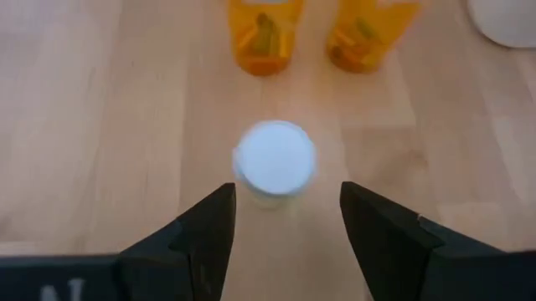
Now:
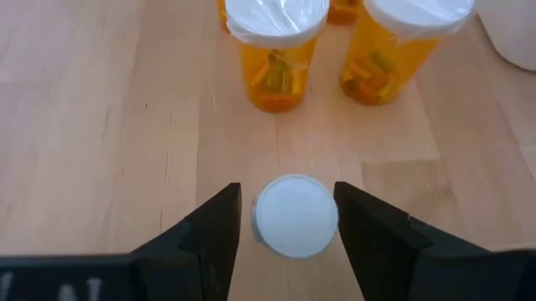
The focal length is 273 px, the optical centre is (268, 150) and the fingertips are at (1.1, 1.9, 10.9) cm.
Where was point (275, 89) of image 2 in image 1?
[262, 53]
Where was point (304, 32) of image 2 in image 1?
out of view
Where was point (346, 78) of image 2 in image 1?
[331, 44]
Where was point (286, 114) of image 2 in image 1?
[273, 78]
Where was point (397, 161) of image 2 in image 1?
[375, 127]
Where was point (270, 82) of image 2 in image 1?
[258, 45]
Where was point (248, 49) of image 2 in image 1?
[236, 9]
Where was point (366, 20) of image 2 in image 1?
out of view
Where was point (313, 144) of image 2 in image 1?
[298, 109]
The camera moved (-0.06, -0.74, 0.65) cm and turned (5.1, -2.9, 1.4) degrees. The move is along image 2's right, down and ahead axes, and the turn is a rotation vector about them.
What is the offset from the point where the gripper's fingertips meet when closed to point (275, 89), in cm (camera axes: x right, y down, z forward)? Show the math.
Same point in image 1: (262, 53)
Lens distortion: small
With the camera's turn undone = (262, 53) rotated by (-5.1, 2.9, -1.4) degrees = (274, 80)
Disparity in y = 80 - 89 = -9 px, too small to triangulate
Depth ≈ 14.7 cm
Right of the camera = (x - centre x) * depth / focal length = (275 - 268) * 14.7 / 273 = 0.4 cm
Down from the camera = (y - centre y) * depth / focal length = (89 - 150) * 14.7 / 273 = -3.3 cm
From the fingertips = (right, down, depth) - fingertips = (0.4, -3.3, 14.7) - (1.1, 1.9, 10.9) = (-0.7, -5.2, 3.8) cm
If I closed now, would that point be between the fingertips? no
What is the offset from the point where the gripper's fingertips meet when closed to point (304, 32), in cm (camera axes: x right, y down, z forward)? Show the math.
Same point in image 1: out of view, so can't triangulate
Depth ≈ 10.7 cm
Right of the camera = (x - centre x) * depth / focal length = (304 - 268) * 10.7 / 273 = 1.4 cm
Down from the camera = (y - centre y) * depth / focal length = (32 - 150) * 10.7 / 273 = -4.6 cm
From the fingertips = (right, down, depth) - fingertips = (1.4, -4.6, 10.7) - (1.1, 1.9, 10.9) = (0.3, -6.5, -0.2) cm
If I closed now, would that point be between the fingertips? no
